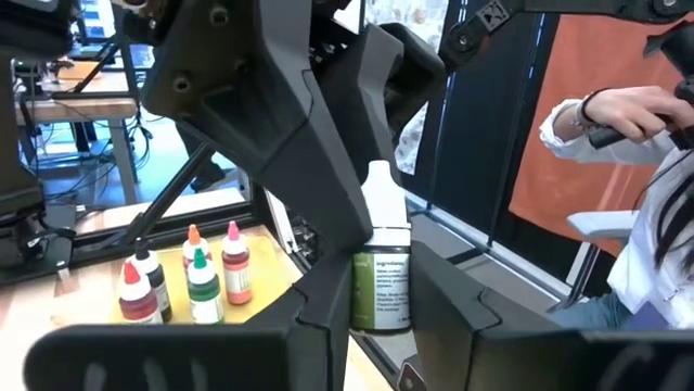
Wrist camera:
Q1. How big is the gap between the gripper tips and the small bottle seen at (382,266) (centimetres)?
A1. 1.3 centimetres

